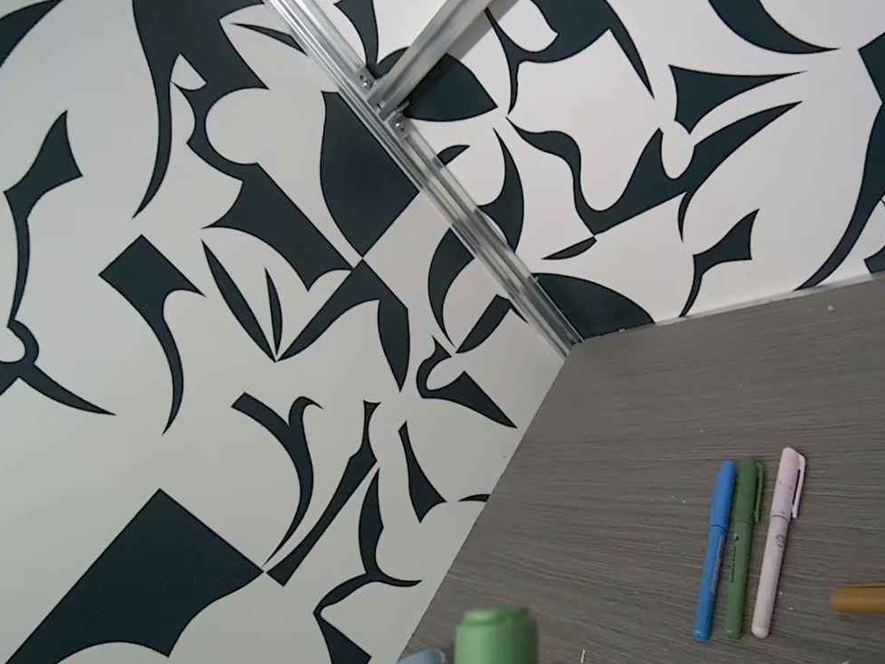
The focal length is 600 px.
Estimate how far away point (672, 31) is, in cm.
52.9
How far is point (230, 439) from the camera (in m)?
0.64
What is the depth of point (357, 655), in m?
0.69
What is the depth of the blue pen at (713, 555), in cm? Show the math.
Actual size ≈ 13.6 cm
Edge pixels: (699, 641), (729, 461)
Apparent size = √((729 − 699)² + (641 − 461)²) = 182 px
Depth = focal length × actual size ÷ apparent size = 600 × 13.6 ÷ 182 = 44.8 cm
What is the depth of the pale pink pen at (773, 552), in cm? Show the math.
Actual size ≈ 13.3 cm
Edge pixels: (755, 636), (796, 451)
Apparent size = √((796 − 755)² + (636 − 451)²) = 189 px
Depth = focal length × actual size ÷ apparent size = 600 × 13.3 ÷ 189 = 42.2 cm
